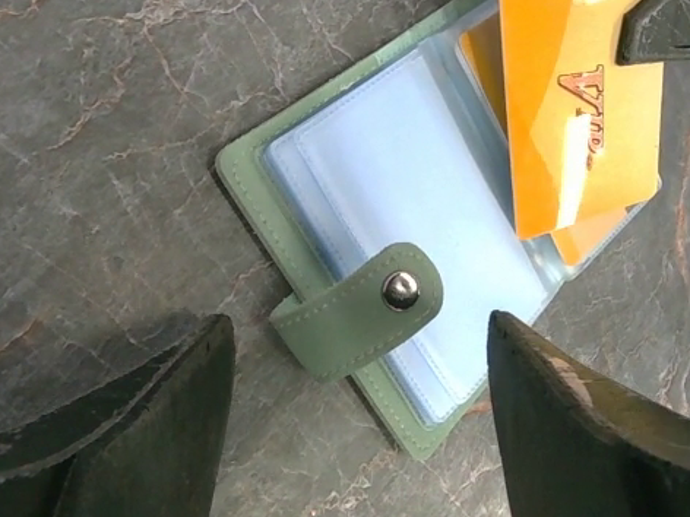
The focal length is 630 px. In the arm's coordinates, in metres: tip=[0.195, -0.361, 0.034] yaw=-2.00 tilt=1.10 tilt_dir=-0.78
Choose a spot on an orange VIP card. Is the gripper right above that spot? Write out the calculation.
Orange VIP card: pixel (582, 110)
Going straight down, the gripper lands at: (355, 329)
Gap right in the picture ≈ 0.076 m
Gap up in the picture ≈ 0.065 m
Picture right, in the arm's axes = (cos(yaw), sin(yaw)) = (cos(-2.00), sin(-2.00)) = (-0.416, -0.909)
Picture up, in the arm's axes = (-sin(yaw), cos(yaw)) = (0.909, -0.416)
Move = gap right · picture right + gap up · picture up = 0.076 · (-0.416, -0.909) + 0.065 · (0.909, -0.416) = (0.027, -0.096) m
New position = tip + move = (0.195, -0.361) + (0.027, -0.096) = (0.222, -0.457) m
Length of the move = √(0.027² + (-0.096)²) = 0.100 m
Lined up (within 0.02 m)? 0.100 ≥ 0.02, so no
